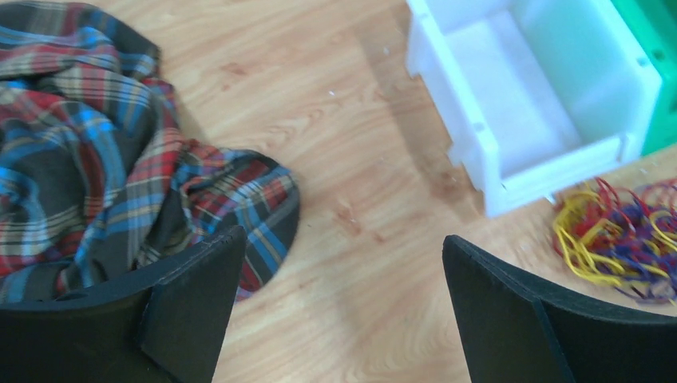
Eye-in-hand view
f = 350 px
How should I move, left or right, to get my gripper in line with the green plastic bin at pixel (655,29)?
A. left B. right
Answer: B. right
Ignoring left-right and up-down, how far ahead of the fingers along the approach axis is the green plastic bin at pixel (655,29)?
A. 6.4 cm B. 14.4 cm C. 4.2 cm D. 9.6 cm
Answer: B. 14.4 cm
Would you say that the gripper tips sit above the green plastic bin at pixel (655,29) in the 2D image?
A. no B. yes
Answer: A. no
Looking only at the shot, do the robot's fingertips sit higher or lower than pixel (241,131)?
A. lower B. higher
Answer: A. lower
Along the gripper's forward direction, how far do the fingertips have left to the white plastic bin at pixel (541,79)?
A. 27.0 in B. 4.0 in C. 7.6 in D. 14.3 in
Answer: C. 7.6 in
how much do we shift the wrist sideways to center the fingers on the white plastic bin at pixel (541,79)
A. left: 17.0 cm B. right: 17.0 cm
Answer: B. right: 17.0 cm
